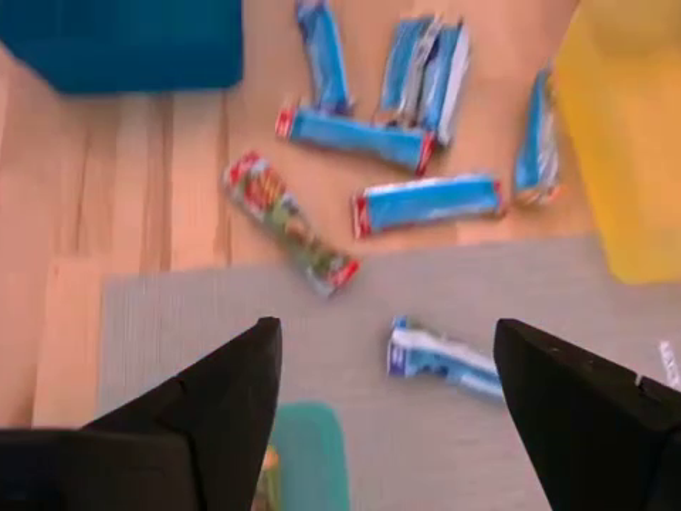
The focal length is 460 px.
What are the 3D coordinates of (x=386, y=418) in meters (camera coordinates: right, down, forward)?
(0.034, 0.119, 0.336)

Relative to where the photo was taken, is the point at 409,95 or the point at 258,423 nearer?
the point at 258,423

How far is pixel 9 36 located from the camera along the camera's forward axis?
345 mm

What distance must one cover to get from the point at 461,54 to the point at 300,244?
0.239 meters

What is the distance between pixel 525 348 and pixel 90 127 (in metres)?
0.420

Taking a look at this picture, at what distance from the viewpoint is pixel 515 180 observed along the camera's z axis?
0.408m

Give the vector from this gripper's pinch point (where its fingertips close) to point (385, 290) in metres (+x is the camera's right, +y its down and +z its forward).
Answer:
(0.024, 0.009, 0.259)

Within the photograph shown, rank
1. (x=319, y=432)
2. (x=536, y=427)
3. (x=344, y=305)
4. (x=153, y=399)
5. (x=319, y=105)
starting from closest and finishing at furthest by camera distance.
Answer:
(x=153, y=399) → (x=536, y=427) → (x=319, y=432) → (x=344, y=305) → (x=319, y=105)

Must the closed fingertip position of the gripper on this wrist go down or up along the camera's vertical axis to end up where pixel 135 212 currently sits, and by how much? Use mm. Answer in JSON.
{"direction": "up", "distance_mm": 54}

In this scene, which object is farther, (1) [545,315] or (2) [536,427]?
(1) [545,315]

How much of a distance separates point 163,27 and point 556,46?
38.6 cm

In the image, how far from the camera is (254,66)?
430mm

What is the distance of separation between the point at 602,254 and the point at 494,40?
236 millimetres

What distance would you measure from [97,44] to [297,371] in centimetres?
28.9

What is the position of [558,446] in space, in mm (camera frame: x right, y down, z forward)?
(39, 34, 80)

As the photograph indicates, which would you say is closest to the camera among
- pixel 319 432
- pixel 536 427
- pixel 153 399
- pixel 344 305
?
pixel 153 399

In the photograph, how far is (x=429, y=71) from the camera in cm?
42.6

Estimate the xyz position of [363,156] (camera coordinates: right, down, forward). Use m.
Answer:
(0.021, -0.087, 0.406)

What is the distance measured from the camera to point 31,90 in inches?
16.04

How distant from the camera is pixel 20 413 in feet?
1.052

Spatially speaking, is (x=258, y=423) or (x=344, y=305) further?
(x=344, y=305)

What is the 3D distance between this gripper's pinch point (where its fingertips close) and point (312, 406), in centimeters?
24.6

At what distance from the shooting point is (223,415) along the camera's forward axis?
6.7cm

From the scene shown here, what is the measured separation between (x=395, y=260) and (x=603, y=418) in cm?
30.9

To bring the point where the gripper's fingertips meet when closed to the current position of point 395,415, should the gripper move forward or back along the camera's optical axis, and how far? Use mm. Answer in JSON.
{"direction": "forward", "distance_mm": 228}

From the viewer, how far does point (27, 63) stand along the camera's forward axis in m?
0.362

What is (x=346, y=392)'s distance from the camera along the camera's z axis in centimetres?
34.0
